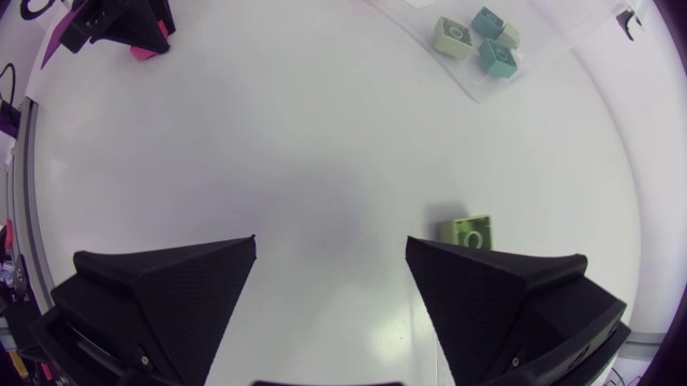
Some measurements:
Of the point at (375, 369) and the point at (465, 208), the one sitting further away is the point at (465, 208).
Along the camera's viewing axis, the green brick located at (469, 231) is 14.8 cm out.
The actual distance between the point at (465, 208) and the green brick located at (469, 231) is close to 1.8 cm.
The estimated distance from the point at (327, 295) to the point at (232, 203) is 8.3 cm.
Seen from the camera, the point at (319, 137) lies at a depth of 16.0 cm.
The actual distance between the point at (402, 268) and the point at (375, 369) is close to 7.6 cm.
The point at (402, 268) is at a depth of 14.5 cm.
